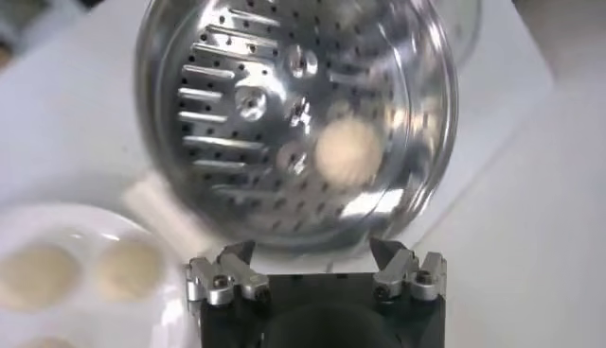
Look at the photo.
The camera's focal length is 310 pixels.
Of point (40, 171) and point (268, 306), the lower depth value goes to point (268, 306).
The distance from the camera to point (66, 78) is 39.2 cm.
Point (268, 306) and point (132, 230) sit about 34.1 cm from each other.
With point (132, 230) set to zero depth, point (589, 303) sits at 26.9 cm.
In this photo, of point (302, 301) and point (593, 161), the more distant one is point (593, 161).
